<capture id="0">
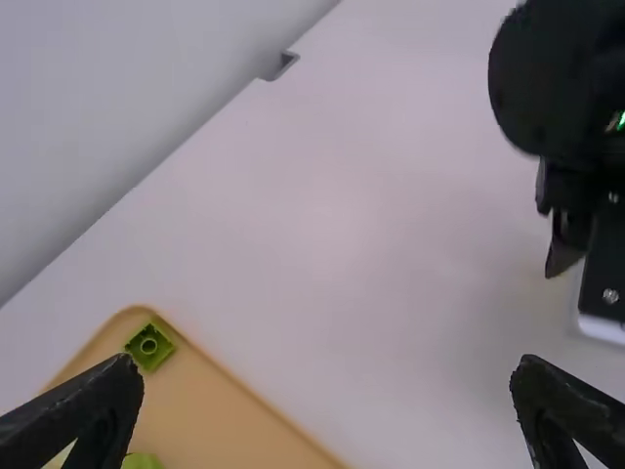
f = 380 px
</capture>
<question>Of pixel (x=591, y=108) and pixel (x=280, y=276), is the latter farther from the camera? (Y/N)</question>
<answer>Y</answer>
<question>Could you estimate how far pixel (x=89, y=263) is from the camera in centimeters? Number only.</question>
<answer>41.3</answer>
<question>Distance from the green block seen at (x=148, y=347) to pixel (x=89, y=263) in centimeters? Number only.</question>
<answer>14.5</answer>
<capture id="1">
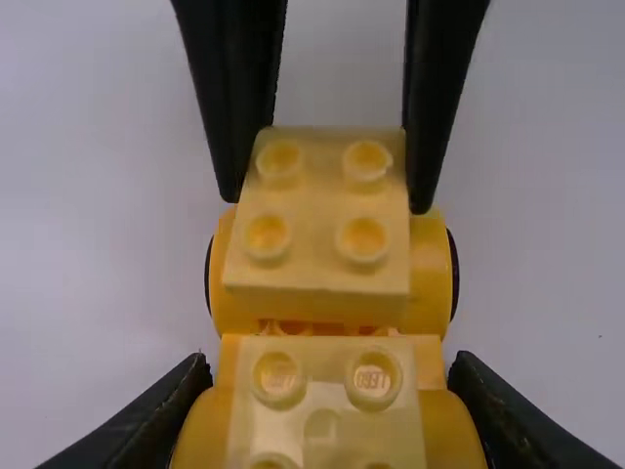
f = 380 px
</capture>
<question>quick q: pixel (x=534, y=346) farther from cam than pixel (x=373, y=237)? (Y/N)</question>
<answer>Y</answer>
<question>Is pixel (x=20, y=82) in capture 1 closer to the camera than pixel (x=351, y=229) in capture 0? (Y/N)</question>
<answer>Y</answer>
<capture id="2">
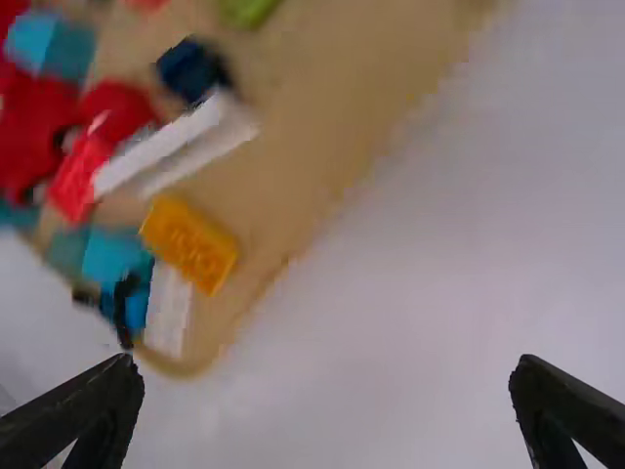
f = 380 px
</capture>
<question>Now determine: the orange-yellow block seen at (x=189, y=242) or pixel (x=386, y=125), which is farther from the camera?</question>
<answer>orange-yellow block seen at (x=189, y=242)</answer>
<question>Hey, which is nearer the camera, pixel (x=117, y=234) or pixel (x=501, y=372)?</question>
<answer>pixel (x=501, y=372)</answer>
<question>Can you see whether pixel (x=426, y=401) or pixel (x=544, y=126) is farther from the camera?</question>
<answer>pixel (x=426, y=401)</answer>
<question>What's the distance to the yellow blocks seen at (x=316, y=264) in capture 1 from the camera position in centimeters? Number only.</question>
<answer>6.5</answer>
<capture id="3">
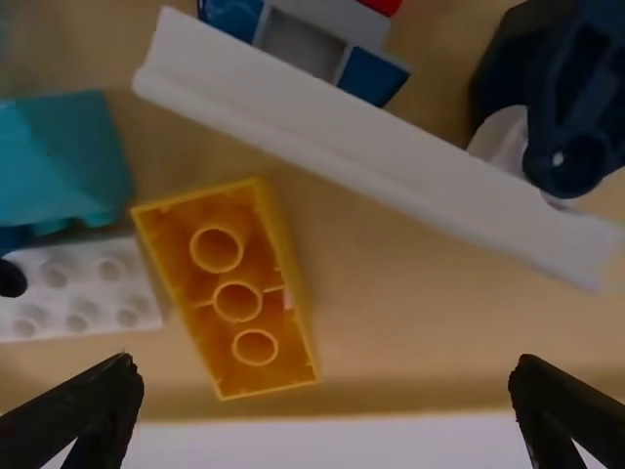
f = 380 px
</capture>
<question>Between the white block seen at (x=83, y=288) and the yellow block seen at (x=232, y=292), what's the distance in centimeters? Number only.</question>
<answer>5.0</answer>
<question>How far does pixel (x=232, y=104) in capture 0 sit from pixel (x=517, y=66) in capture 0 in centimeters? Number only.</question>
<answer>43.2</answer>
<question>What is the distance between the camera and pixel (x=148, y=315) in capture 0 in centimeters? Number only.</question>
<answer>36.4</answer>
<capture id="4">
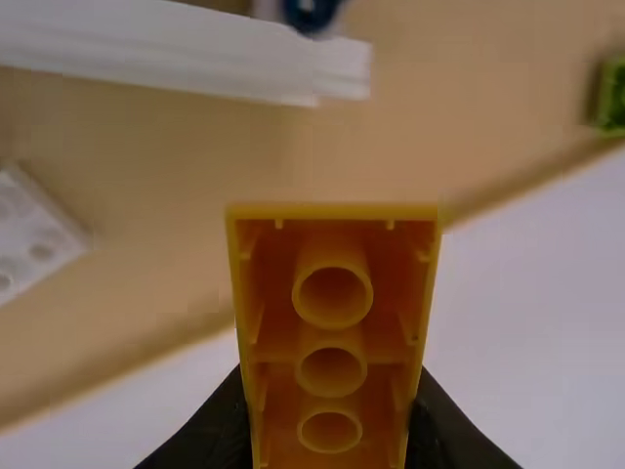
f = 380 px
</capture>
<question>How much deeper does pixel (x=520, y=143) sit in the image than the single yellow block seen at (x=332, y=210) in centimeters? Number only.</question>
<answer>11.2</answer>
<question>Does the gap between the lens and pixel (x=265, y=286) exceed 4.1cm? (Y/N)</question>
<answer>Y</answer>
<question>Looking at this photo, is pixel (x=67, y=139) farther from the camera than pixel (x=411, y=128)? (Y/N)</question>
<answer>N</answer>
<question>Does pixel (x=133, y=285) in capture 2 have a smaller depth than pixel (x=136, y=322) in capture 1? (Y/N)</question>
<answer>N</answer>
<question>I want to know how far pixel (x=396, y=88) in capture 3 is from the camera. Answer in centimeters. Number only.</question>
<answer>9.3</answer>
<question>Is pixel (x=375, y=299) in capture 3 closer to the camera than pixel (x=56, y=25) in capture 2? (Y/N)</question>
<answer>Y</answer>
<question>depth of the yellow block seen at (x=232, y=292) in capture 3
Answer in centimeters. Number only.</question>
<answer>11.2</answer>
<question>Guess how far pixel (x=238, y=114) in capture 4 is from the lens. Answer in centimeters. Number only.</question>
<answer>13.4</answer>
